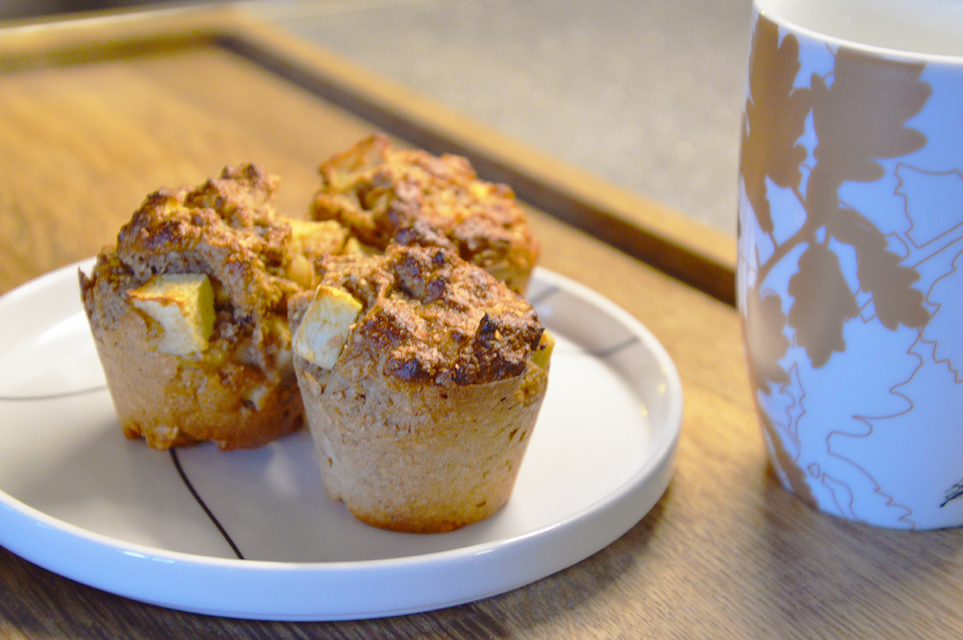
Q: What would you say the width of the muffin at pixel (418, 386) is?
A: 7 centimetres
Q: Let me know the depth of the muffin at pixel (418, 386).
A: 30 centimetres
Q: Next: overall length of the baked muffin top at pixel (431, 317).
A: 6 centimetres
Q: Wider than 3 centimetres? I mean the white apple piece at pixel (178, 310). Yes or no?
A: no
